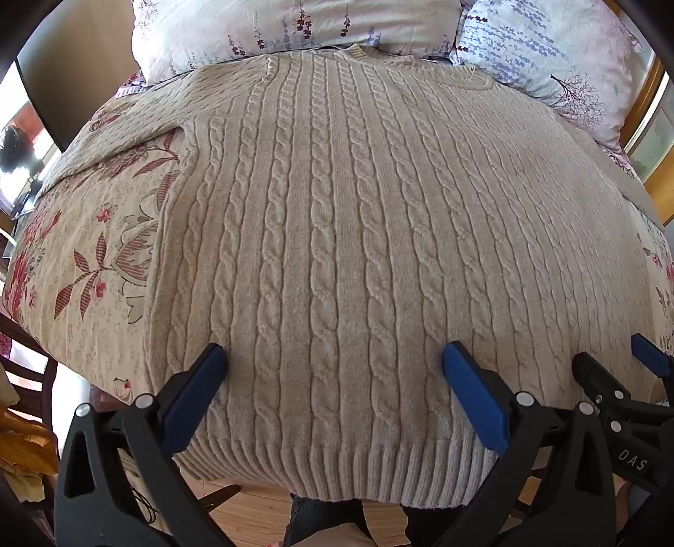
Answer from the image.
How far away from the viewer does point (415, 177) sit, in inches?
6.0

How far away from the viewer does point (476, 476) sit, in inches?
3.3

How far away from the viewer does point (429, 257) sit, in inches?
5.1

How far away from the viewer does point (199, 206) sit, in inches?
5.7

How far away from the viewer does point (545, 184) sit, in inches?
6.3

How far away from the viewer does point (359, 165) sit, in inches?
6.2

